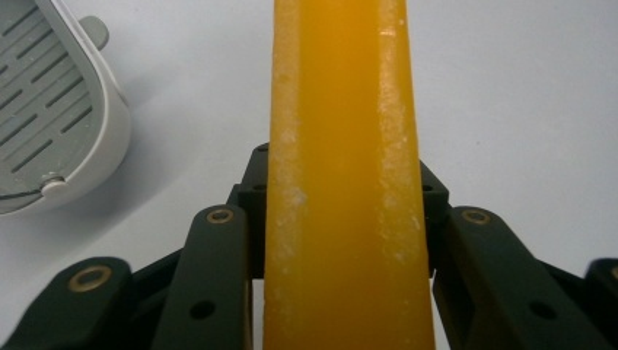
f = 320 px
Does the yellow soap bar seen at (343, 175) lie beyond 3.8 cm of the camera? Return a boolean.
true
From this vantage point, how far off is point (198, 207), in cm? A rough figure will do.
18 cm
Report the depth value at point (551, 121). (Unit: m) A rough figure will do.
0.22 m
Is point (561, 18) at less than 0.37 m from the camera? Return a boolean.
true
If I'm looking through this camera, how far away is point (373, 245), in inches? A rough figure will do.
3 in
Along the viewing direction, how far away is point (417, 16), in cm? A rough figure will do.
23 cm
